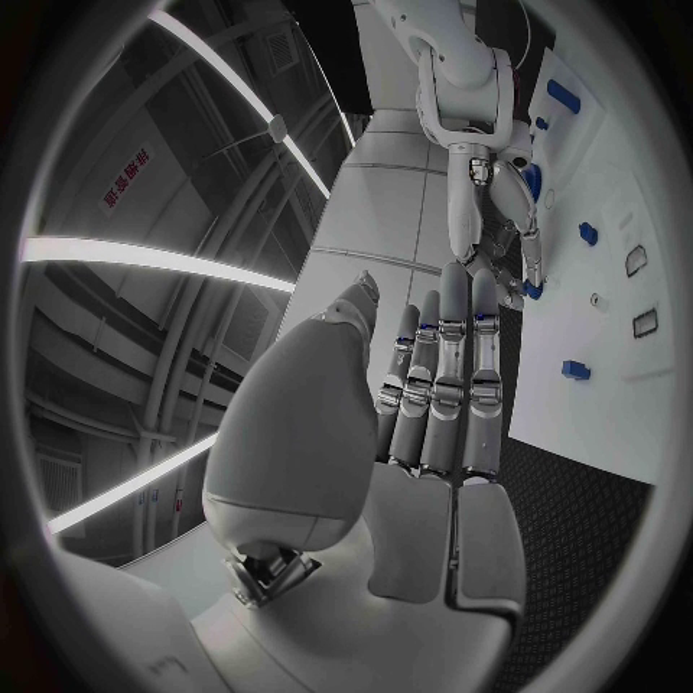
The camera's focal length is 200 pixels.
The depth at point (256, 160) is 1.99 m.
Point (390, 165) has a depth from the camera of 1.52 m.
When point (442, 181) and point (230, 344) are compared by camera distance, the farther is point (230, 344).
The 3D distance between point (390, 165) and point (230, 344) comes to 2.67 m.
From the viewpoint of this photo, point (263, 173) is 1.87 m away.
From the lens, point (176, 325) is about 1.37 m away.
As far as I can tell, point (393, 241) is 1.27 m from the camera.
